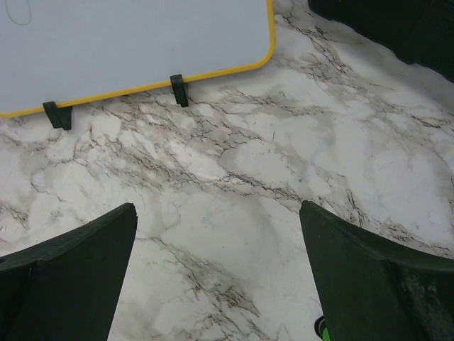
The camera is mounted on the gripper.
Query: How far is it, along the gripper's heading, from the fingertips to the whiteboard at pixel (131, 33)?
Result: About 9in.
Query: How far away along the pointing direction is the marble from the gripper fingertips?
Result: About 6in.
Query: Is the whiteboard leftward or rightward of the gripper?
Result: Left.
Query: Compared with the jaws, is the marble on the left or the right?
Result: Right.
